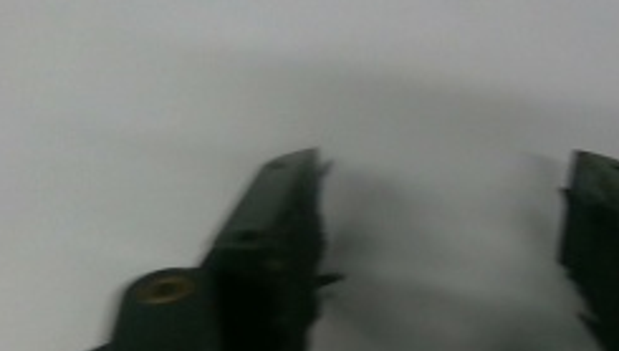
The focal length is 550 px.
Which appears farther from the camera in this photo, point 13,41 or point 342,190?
point 13,41

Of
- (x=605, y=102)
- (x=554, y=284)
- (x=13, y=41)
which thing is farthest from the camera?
(x=13, y=41)

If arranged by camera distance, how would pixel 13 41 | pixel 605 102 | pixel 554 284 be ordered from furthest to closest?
pixel 13 41
pixel 605 102
pixel 554 284

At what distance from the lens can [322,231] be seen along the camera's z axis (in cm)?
11.2

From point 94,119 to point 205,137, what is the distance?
0.027 m

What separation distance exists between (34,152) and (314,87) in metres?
0.064

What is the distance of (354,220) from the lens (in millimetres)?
115

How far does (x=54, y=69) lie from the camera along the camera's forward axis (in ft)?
0.465

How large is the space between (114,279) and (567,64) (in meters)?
0.110

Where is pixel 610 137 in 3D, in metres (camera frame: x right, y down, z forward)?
(0.067, -0.008, 0.114)

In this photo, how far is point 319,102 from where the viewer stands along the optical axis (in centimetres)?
12.8

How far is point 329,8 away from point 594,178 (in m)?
0.082

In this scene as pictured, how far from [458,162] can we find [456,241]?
0.018 metres

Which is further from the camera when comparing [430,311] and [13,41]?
[13,41]

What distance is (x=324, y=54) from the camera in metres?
0.133

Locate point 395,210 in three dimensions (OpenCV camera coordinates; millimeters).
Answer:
(18, 7, 114)

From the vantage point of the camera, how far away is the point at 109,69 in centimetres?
14.0

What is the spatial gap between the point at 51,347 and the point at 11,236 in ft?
0.087

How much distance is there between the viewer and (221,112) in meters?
0.130

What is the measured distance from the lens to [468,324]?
0.103 m

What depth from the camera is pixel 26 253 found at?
122 millimetres

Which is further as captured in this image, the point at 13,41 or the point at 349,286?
the point at 13,41

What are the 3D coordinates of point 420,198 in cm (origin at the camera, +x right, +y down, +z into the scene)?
(2.4, 0.5, 11.4)
